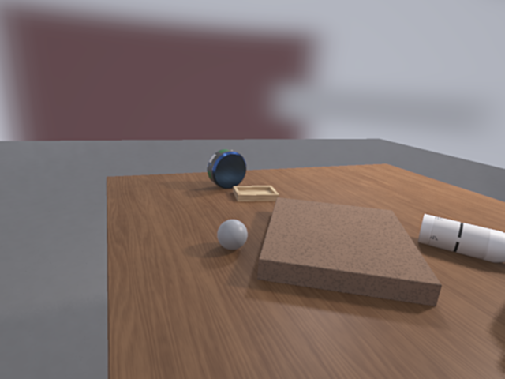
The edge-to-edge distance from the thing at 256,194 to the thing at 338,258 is 58 millimetres.
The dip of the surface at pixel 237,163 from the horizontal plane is 90 degrees.
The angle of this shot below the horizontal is 18 degrees.
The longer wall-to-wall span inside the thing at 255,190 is 75 millimetres.
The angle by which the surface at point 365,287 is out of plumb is 0 degrees.
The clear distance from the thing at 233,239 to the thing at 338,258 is 27 millimetres.
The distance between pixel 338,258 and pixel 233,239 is 139 millimetres.
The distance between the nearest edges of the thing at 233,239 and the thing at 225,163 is 232 millimetres.
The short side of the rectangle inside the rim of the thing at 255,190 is 46 millimetres.
